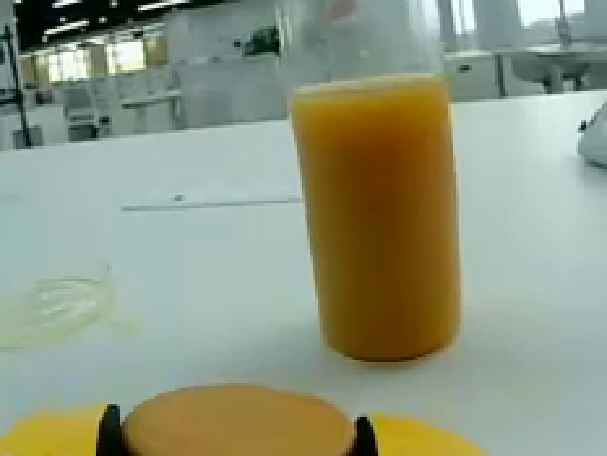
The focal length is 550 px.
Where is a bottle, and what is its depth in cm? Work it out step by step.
Pixel: (363, 58)
Edges: (293, 114), (445, 94)
Size in pixels = sqrt((445 - 293)**2 + (114 - 94)**2) = 153 px
True size ~ 6.0 cm
Depth = focal length * true size / size in pixels = 550 * 6.0 / 153 = 21.6 cm
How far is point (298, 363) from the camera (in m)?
0.229
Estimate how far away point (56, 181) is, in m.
0.762
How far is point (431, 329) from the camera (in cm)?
21.6
